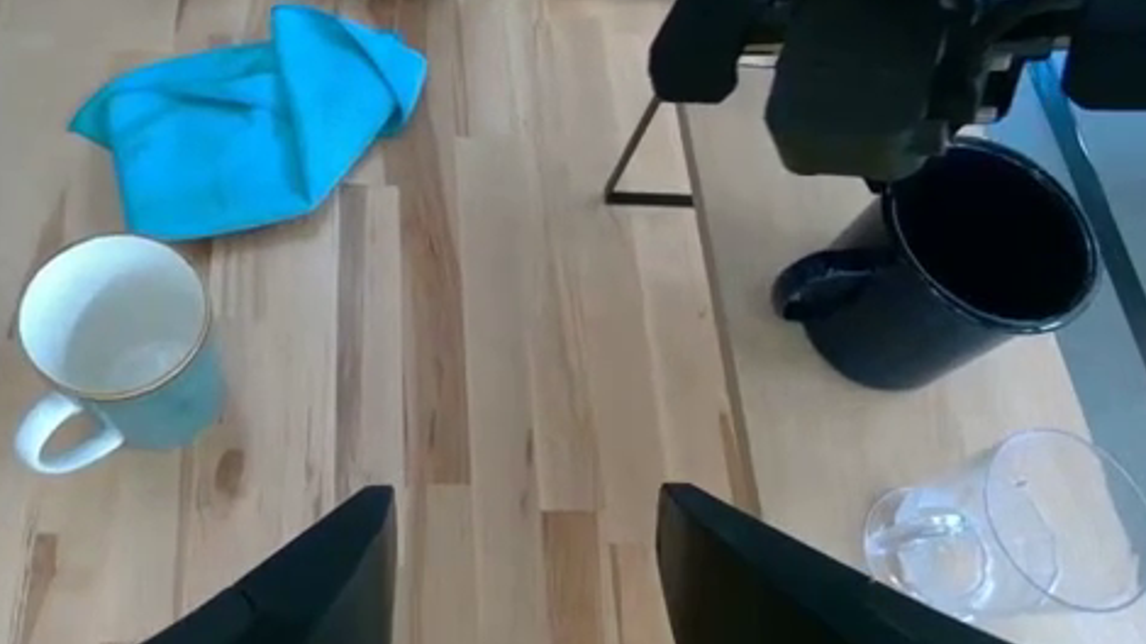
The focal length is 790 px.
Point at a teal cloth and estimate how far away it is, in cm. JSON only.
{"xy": [237, 125], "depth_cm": 58.1}
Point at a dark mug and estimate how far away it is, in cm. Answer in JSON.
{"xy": [959, 269], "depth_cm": 40.0}
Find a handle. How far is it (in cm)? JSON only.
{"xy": [822, 279], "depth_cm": 37.6}
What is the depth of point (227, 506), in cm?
49.5
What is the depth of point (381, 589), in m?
0.093
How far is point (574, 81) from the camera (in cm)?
67.1
